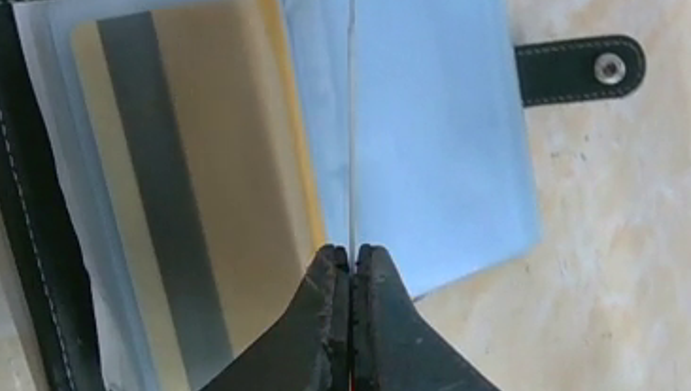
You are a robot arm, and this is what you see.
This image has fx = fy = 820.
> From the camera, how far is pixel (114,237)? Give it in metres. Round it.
Approximately 0.16 metres
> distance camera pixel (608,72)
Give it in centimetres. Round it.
Approximately 27 centimetres
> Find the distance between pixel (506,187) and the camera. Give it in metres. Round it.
Approximately 0.24 metres
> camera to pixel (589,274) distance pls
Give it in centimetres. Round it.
Approximately 32 centimetres
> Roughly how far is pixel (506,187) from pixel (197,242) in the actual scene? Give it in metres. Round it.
Approximately 0.10 metres
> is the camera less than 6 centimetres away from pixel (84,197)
No
